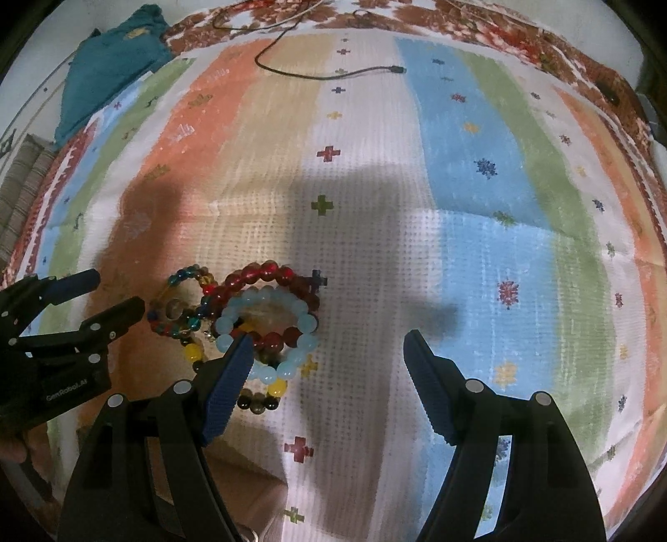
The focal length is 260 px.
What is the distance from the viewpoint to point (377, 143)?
20.3 centimetres

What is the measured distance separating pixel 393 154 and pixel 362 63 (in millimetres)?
192

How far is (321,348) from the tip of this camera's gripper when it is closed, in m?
0.030

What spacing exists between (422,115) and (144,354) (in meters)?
0.337

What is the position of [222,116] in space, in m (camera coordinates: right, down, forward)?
(-0.129, -0.183, 0.238)

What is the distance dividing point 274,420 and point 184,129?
0.320m

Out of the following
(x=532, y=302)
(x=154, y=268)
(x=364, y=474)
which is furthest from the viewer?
(x=154, y=268)

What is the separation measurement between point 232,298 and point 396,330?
0.110 m

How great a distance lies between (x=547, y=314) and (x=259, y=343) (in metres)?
0.214

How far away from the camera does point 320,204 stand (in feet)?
0.610

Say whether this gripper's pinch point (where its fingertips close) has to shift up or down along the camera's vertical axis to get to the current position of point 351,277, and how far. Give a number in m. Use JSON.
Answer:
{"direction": "up", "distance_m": 0.034}

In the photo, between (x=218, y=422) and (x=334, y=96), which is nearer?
(x=218, y=422)

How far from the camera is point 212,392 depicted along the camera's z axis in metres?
0.072

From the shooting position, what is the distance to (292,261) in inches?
6.93

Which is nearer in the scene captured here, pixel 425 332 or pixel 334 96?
pixel 425 332

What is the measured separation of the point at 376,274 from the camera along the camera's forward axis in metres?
0.167

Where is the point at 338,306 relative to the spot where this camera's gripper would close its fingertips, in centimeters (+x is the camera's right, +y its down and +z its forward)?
(0.2, -1.5, 3.4)

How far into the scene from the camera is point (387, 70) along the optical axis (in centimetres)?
25.0

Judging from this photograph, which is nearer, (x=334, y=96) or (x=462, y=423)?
(x=462, y=423)

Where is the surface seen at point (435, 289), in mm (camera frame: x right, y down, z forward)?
(67, 11, 159)

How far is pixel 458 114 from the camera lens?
21.5cm

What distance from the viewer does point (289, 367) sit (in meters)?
0.144

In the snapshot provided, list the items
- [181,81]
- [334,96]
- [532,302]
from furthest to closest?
[181,81] > [334,96] > [532,302]

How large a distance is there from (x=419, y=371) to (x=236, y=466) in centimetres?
14.5

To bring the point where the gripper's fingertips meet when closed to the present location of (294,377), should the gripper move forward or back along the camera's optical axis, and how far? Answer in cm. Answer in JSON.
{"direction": "forward", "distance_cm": 2.2}

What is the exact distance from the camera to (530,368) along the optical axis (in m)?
0.137

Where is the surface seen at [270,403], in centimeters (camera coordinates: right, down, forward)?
(-3.9, 8.2, 14.3)
